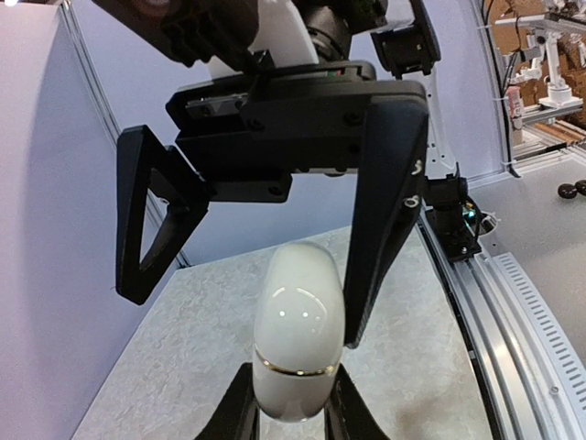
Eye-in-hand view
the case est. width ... 2.1 cm
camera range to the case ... 6.4 cm
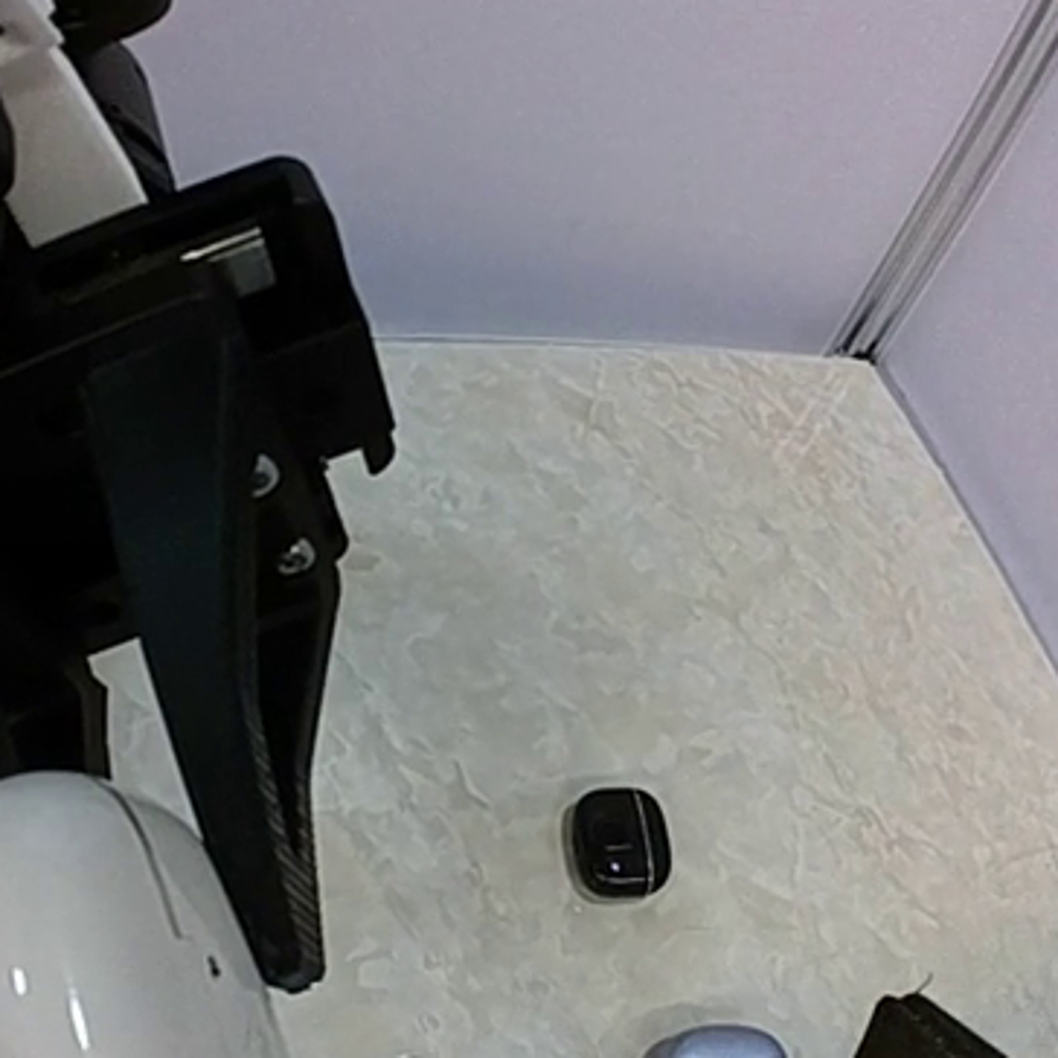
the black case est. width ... 4.9 cm
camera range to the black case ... 43.8 cm
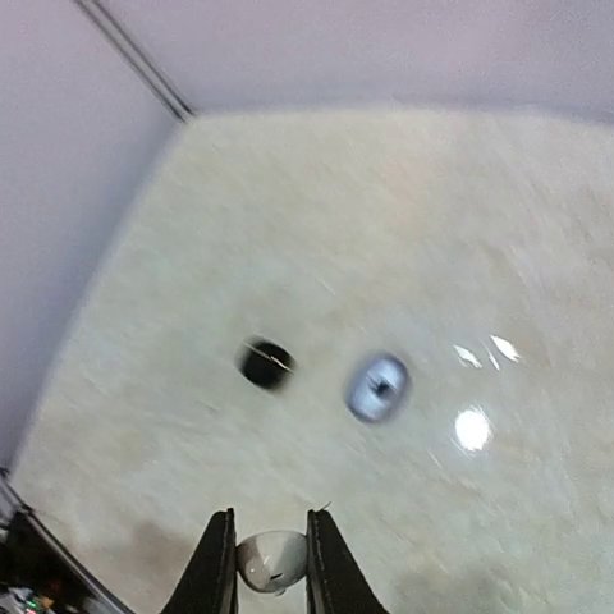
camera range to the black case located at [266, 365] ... 43.6 cm
